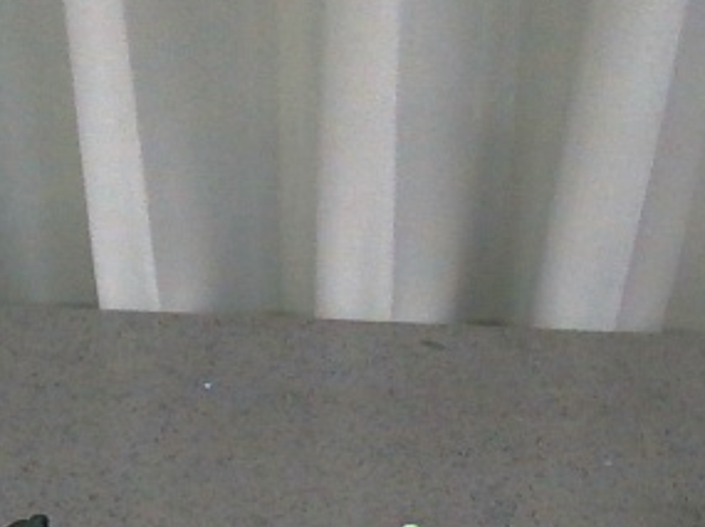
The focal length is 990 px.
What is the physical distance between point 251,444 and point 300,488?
47 millimetres

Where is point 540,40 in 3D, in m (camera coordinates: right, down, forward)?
(0.112, -0.132, 0.602)

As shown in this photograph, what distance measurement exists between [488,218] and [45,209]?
299mm

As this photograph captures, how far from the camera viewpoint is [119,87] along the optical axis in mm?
575

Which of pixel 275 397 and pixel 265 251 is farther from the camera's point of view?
pixel 265 251

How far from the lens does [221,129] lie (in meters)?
0.626

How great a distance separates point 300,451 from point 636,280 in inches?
9.93

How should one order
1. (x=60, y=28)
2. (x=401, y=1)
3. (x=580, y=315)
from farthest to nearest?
(x=580, y=315)
(x=60, y=28)
(x=401, y=1)

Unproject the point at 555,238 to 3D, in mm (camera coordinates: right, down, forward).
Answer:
(130, -15, 635)

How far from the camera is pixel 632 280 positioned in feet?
2.079

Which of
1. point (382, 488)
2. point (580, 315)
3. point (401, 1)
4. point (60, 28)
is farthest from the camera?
point (580, 315)

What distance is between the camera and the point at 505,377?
0.606 m

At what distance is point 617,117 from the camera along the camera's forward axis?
57.7cm

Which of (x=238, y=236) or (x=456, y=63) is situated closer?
(x=456, y=63)

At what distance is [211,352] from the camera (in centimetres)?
61.8

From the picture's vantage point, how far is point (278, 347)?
0.628 metres

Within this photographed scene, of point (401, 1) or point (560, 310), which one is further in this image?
point (560, 310)

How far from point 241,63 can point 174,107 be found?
5.2cm

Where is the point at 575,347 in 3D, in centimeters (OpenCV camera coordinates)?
(14.6, 5.6, 64.4)

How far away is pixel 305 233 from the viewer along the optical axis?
67.0 cm

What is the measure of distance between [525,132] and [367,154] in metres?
0.104

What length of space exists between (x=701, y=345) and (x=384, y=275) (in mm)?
218

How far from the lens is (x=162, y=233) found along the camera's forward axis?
628 mm
